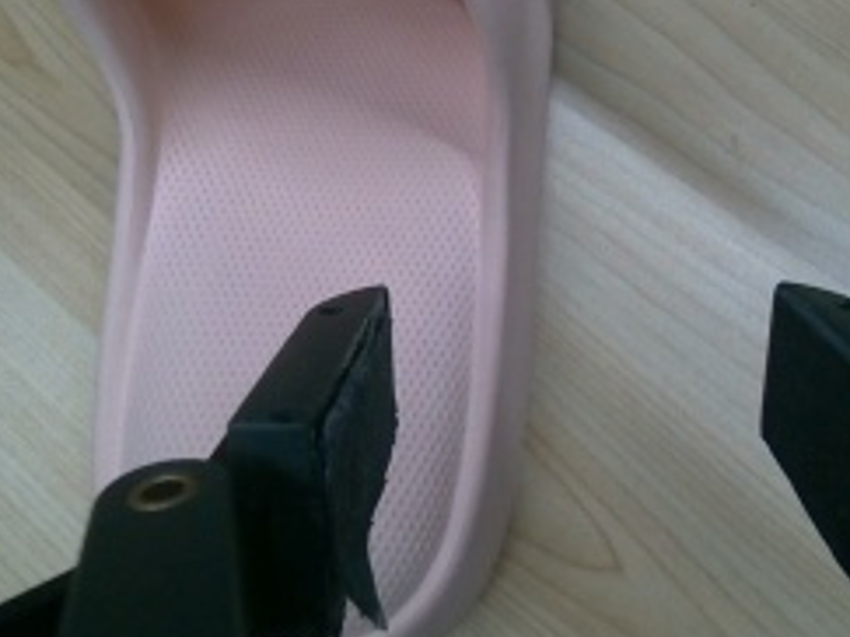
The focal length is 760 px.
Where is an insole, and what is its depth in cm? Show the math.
Position in the image: (313, 85)
Edges: (144, 253), (478, 219)
Span in the image = sqrt((478 - 144)^2 + (253 - 219)^2) = 336 px
True span: about 7.0 cm
Distance = focal length * true span / span in the image = 760 * 7.0 / 336 = 15.8 cm
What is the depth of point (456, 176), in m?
0.164
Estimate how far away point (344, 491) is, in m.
0.074
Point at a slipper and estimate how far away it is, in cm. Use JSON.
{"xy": [306, 5], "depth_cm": 18.1}
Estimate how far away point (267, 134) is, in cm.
16.7
